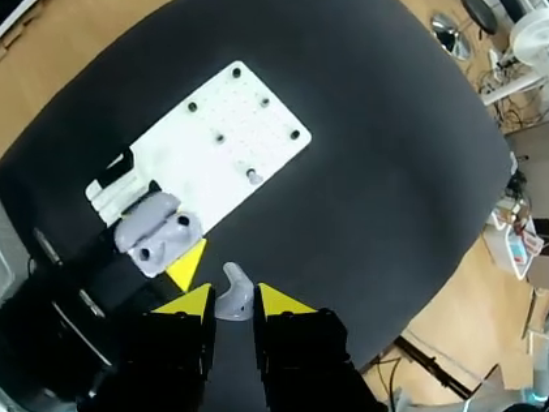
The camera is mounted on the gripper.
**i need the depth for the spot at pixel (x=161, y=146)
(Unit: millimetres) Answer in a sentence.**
The spot at pixel (x=161, y=146) lies at roughly 344 millimetres from the camera.

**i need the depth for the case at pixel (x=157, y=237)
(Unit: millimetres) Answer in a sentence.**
The case at pixel (x=157, y=237) lies at roughly 161 millimetres from the camera.

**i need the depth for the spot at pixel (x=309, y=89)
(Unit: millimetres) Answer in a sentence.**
The spot at pixel (x=309, y=89) lies at roughly 377 millimetres from the camera.

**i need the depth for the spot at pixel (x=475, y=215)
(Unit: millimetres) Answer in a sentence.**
The spot at pixel (x=475, y=215) lies at roughly 422 millimetres from the camera.

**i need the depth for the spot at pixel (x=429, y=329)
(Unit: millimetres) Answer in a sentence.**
The spot at pixel (x=429, y=329) lies at roughly 1155 millimetres from the camera.

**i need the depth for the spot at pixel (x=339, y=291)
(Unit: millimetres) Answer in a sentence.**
The spot at pixel (x=339, y=291) lies at roughly 382 millimetres from the camera.

